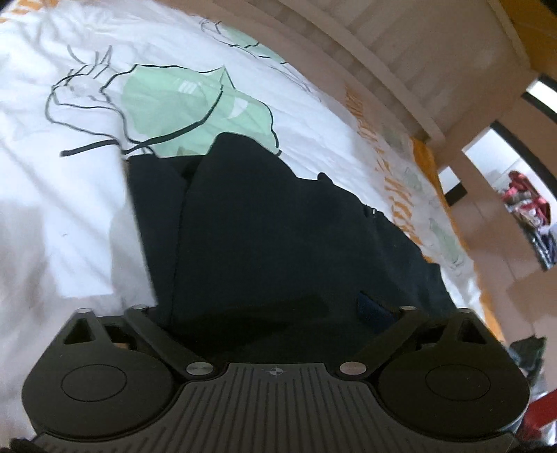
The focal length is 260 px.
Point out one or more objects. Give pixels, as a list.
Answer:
- white duvet [52, 209]
- dark garment [279, 227]

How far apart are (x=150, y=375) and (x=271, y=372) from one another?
0.032 m

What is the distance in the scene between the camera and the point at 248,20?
64.9cm

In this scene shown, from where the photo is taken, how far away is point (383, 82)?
88.5 centimetres

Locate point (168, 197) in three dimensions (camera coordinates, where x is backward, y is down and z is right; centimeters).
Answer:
(-14.4, -2.1, -6.4)

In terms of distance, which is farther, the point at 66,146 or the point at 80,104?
the point at 80,104

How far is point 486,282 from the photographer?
682 mm

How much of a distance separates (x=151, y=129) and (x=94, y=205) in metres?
0.098

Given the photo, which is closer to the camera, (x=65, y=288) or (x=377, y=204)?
(x=65, y=288)

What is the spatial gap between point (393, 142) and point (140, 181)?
0.940 m

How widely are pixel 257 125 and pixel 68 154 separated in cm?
24.1

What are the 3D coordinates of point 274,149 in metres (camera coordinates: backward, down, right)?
(-0.306, -0.103, -0.001)

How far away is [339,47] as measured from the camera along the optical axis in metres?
0.813

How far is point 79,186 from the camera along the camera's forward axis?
11.8cm

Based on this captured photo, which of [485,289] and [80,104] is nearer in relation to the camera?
[80,104]

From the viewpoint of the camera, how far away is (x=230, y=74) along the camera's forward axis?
0.355 meters

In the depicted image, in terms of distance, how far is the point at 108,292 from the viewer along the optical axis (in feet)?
0.351

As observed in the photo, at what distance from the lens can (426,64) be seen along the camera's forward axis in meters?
0.810
